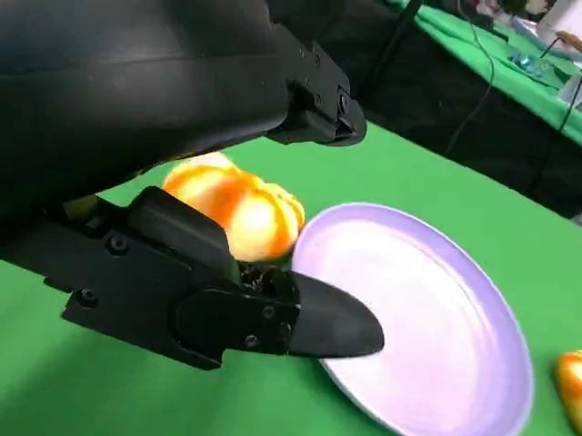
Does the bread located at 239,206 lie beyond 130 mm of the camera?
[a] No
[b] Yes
b

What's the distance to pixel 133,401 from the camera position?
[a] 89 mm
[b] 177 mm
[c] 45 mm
b

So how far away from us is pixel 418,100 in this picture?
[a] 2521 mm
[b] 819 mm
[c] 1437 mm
b

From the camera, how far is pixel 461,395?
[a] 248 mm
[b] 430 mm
a

